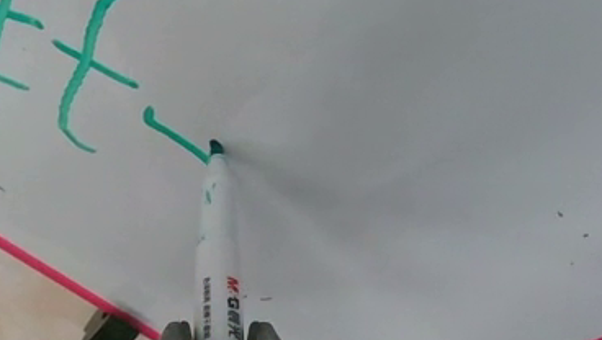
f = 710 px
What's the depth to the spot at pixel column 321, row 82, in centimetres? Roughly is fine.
Depth: 16 cm.
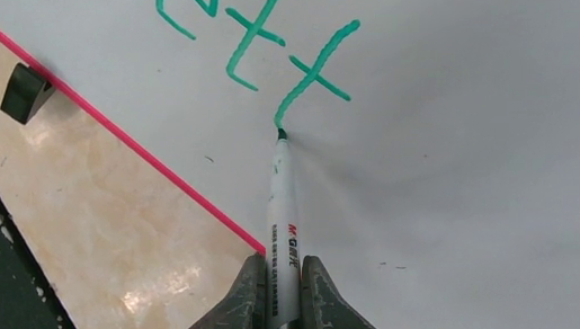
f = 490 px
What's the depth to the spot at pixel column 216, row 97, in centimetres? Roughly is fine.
Depth: 19 cm.
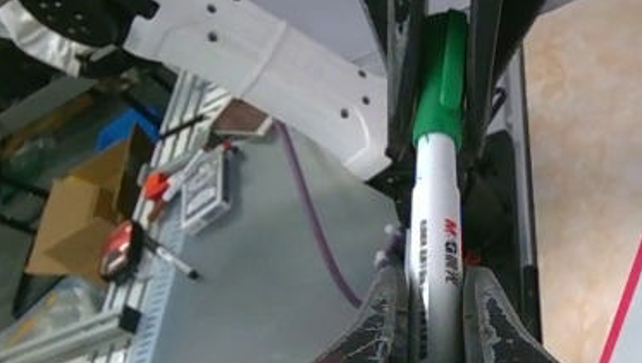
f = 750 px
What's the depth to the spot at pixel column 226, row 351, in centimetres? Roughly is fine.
Depth: 79 cm.
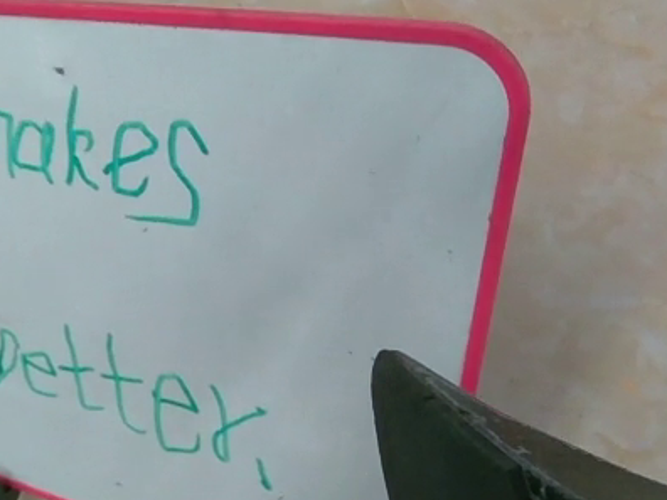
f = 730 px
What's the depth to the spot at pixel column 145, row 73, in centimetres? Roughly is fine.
Depth: 25 cm.
